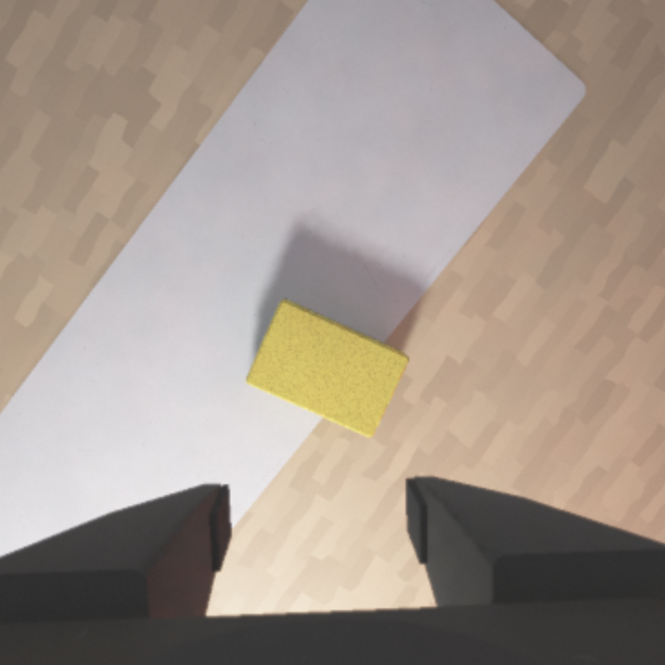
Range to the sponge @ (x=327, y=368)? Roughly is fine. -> 411 mm
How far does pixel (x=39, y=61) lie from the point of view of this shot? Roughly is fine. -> 412 mm
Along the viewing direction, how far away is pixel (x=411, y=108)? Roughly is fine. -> 427 mm
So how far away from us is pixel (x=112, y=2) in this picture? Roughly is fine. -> 410 mm
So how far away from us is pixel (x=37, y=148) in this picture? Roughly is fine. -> 418 mm
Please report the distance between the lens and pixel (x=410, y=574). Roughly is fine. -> 465 mm
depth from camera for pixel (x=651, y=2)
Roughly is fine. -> 428 mm
